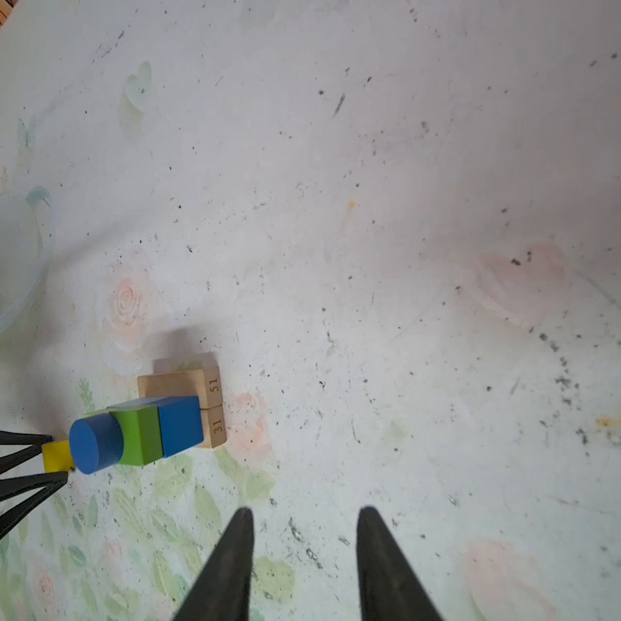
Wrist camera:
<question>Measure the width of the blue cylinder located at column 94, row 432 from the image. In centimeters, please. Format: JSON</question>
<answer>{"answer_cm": 3.1}</answer>
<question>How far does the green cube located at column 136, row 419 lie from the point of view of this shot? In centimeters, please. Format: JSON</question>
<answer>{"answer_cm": 20.0}</answer>
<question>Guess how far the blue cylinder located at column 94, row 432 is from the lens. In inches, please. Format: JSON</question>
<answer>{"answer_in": 7.7}</answer>
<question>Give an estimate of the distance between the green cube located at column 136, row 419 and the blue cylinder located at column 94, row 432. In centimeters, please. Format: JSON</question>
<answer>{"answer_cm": 2.3}</answer>
